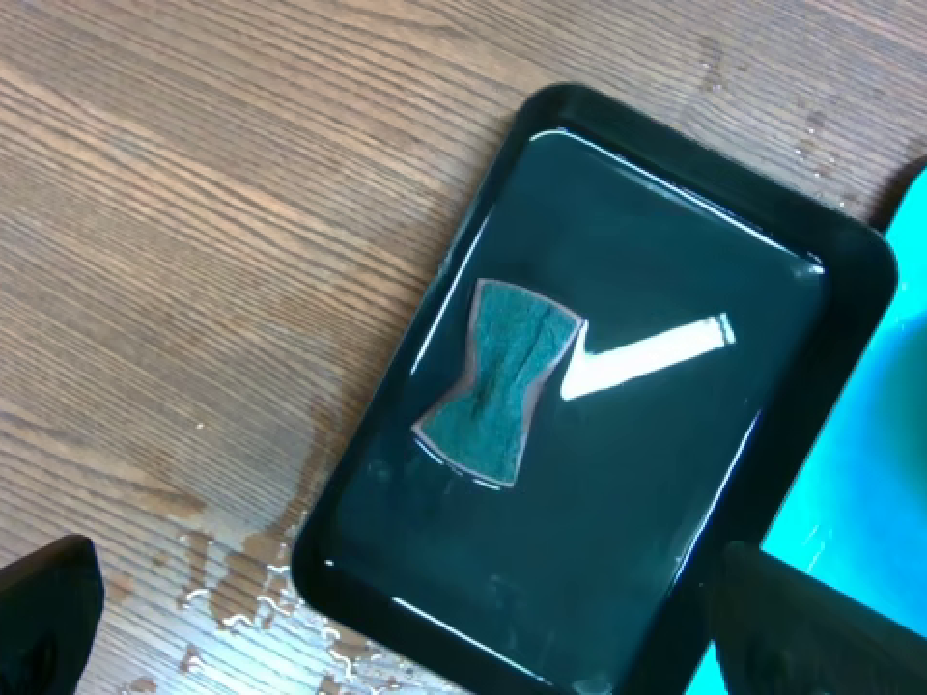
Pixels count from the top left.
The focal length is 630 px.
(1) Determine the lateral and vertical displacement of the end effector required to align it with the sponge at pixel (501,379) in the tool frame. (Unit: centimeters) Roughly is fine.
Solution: right: 5 and down: 7
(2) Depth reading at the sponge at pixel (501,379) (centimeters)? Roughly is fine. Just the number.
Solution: 30
